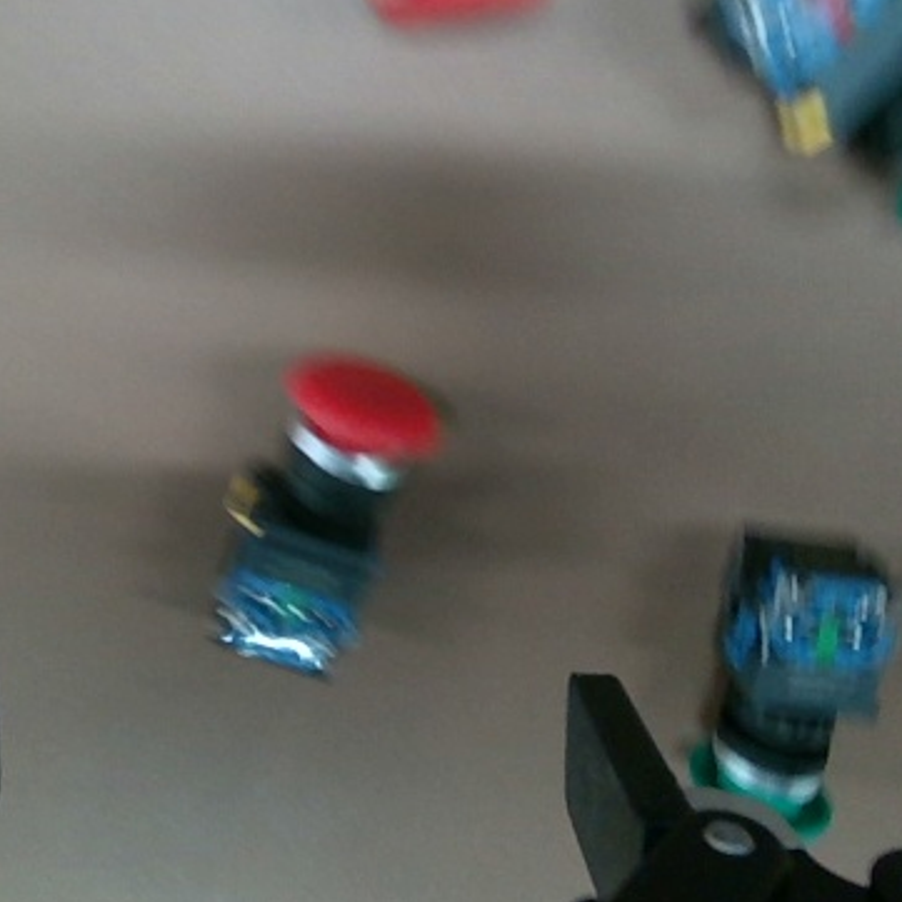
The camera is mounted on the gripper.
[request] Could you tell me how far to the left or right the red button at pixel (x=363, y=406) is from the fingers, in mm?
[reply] Right: 15 millimetres.
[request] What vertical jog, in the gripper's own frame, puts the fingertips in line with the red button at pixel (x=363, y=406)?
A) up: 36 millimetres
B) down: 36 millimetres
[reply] A)
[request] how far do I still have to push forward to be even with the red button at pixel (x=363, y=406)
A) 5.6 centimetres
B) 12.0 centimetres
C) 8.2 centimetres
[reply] C)
